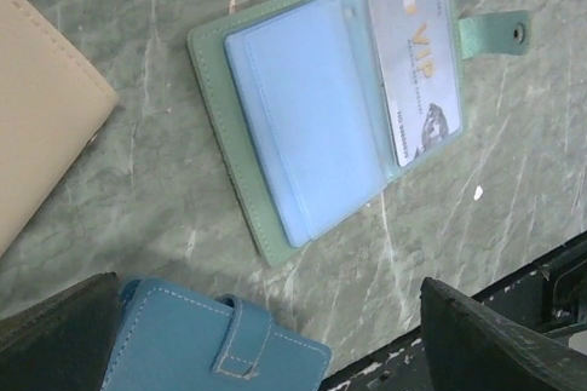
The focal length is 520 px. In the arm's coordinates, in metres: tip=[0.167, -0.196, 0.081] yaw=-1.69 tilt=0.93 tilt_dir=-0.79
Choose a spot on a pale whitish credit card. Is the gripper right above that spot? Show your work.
Pale whitish credit card: at (413, 26)
Going straight down, the gripper lands at: (155, 241)
Offset right in the picture ≈ 0.130 m
Offset up in the picture ≈ 0.091 m
Picture right, in the arm's axes = (cos(yaw), sin(yaw)) = (cos(-1.69), sin(-1.69)) = (-0.119, -0.993)
Picture up, in the arm's axes = (-sin(yaw), cos(yaw)) = (0.993, -0.119)
Move = offset right · picture right + offset up · picture up = 0.130 · (-0.119, -0.993) + 0.091 · (0.993, -0.119) = (0.075, -0.140) m
Target = tip + move = (0.167, -0.196) + (0.075, -0.140) = (0.242, -0.336) m
Length of the move = √(0.075² + (-0.140)²) = 0.159 m
Lined up (within 0.02 m)? 0.159 ≥ 0.02, so no
